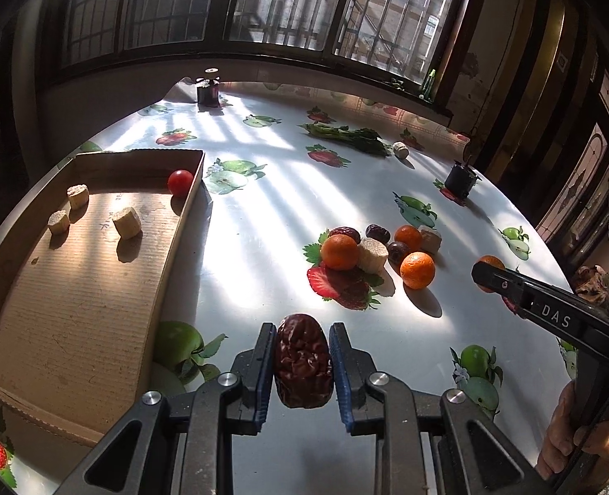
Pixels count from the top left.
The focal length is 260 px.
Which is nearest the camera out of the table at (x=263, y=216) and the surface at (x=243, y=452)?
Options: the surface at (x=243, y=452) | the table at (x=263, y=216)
the surface at (x=243, y=452)
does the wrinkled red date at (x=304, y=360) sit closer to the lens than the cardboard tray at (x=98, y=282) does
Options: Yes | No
Yes
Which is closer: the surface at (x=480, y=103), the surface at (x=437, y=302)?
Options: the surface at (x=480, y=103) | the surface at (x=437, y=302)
the surface at (x=437, y=302)
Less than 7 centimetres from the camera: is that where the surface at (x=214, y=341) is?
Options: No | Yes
No
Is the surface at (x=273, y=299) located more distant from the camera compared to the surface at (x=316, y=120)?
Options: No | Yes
No
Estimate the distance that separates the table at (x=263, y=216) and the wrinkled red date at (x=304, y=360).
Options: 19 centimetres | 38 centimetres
19 centimetres
